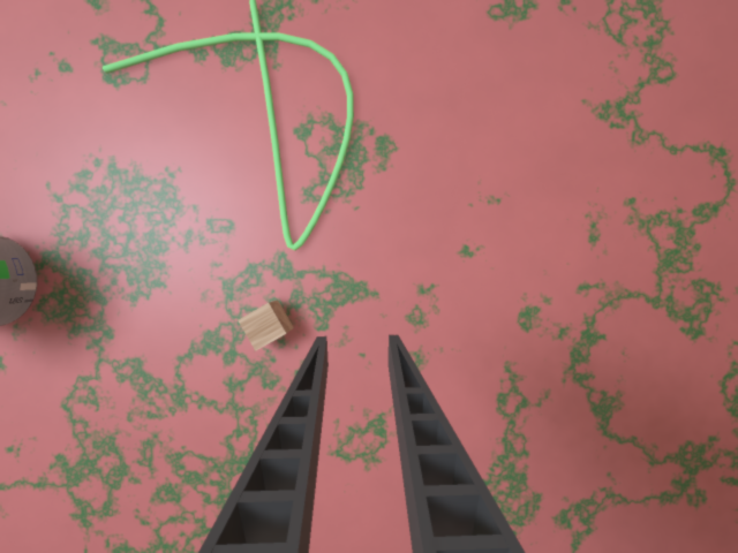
[request] Range to pixel (x=277, y=312)? [cm]
[reply] 27.2 cm
[request] Measure how far the block at (x=265, y=324) and pixel (x=614, y=546) are from each other. [cm]
[reply] 33.1 cm
[request] For this image, determine the depth of the block at (x=265, y=324). [cm]
[reply] 26.5 cm
[request] How far back from the lens is pixel (x=89, y=167)? [cm]
[reply] 29.1 cm
[request] Could you estimate how far pixel (x=623, y=100) is from the camera? [cm]
[reply] 28.6 cm
[request] Does pixel (x=248, y=176) sit beyond the 15 cm mark from the camera? Yes or no?
[reply] Yes
[request] Is pixel (x=614, y=546) more than 70 cm from where the picture was taken? Yes or no?
[reply] No
